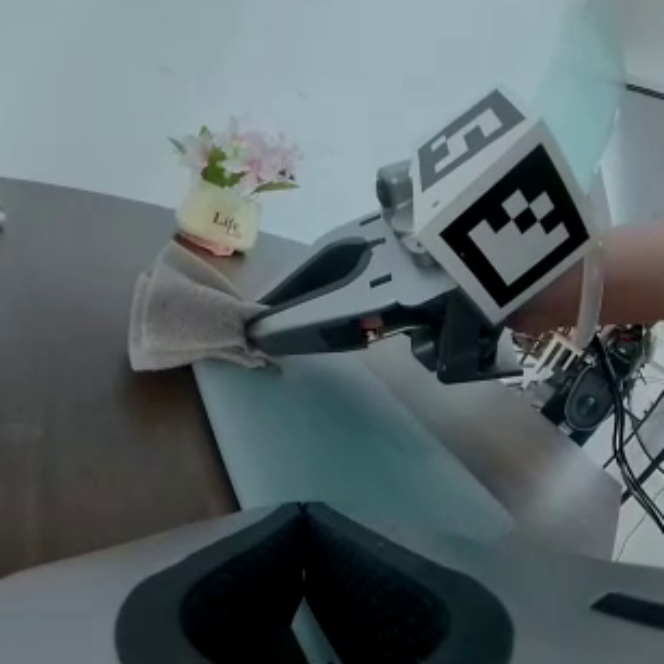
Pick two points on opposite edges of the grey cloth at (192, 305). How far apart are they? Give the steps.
Actual size ≈ 7.6 cm
Opposite edges: (133, 308), (256, 303)
Size in the image = √((256 − 133)² + (308 − 303)²) = 123 px
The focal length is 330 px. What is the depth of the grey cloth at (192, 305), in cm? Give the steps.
Depth = focal length × actual size ÷ size in the image = 330 × 7.6 ÷ 123 = 20.4 cm
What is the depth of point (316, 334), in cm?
18.5
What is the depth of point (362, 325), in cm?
17.8
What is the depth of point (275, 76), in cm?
56.2
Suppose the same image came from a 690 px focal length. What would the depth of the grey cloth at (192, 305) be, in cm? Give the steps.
Depth = focal length × actual size ÷ size in the image = 690 × 7.6 ÷ 123 = 42.6 cm
